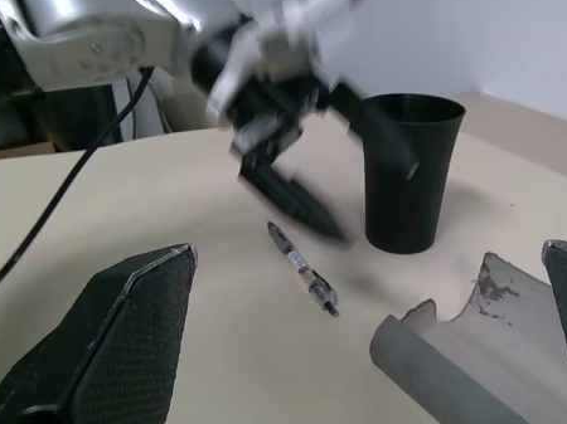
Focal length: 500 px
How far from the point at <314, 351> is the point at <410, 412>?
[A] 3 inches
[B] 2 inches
A
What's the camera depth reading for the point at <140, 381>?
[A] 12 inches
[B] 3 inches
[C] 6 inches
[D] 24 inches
B
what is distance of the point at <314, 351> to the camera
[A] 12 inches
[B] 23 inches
A
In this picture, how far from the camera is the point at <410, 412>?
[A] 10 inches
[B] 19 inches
A
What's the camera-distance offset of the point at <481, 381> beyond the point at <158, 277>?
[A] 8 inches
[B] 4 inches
A
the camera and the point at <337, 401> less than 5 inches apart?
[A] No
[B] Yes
A
